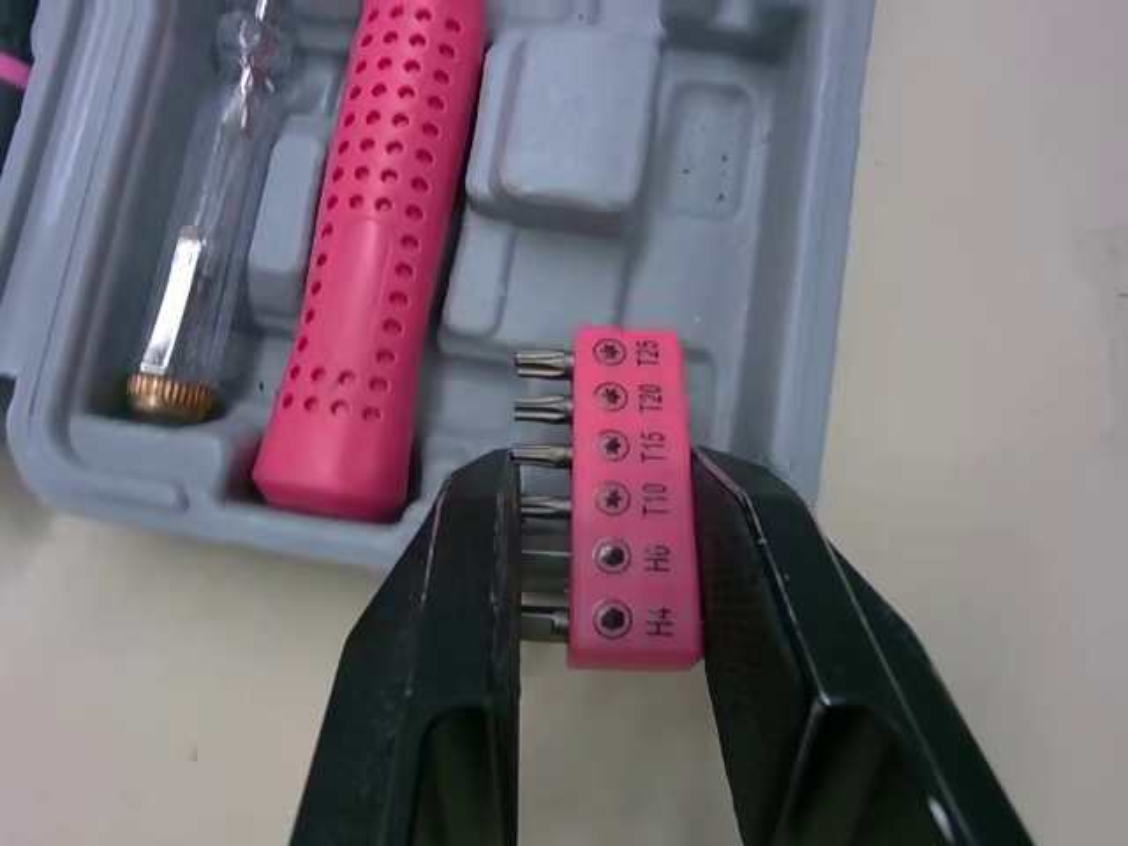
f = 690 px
the pink bit holder at (631,512) width, estimated (centimetres): 1.6
range the pink bit holder at (631,512) to the hammer handle at (379,249) (centimetres): 5.7
the pink bit holder at (631,512) depth from viewpoint (centimetres): 8.8
